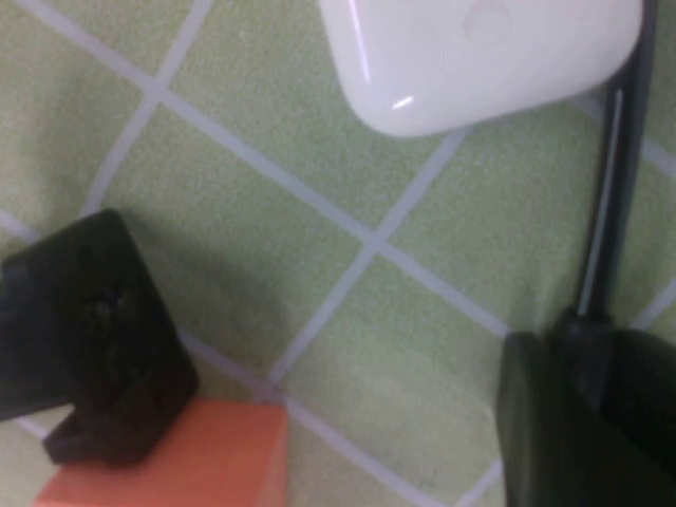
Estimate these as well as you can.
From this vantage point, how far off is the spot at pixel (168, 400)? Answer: approximately 121 millimetres
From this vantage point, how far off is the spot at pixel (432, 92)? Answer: approximately 92 millimetres
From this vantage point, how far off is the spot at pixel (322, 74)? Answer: approximately 111 millimetres
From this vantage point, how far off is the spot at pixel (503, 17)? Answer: approximately 88 millimetres
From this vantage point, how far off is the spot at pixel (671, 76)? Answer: approximately 108 millimetres
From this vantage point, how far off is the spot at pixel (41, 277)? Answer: approximately 101 millimetres
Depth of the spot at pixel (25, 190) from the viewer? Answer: approximately 123 millimetres
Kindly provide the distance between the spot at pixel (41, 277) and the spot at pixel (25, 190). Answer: approximately 30 millimetres
